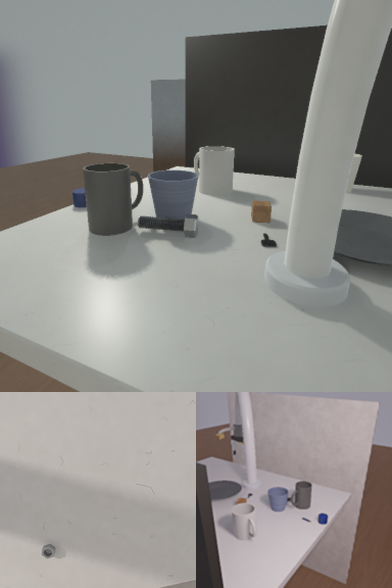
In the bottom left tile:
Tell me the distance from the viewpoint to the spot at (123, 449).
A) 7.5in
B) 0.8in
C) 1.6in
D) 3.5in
A
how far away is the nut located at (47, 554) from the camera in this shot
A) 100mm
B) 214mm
B
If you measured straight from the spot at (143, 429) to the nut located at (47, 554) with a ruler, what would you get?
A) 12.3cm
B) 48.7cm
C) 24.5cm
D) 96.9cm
A
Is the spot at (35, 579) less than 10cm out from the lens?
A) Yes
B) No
B
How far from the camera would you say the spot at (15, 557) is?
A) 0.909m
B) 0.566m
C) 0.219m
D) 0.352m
C
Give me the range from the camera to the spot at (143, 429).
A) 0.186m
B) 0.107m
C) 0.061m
A
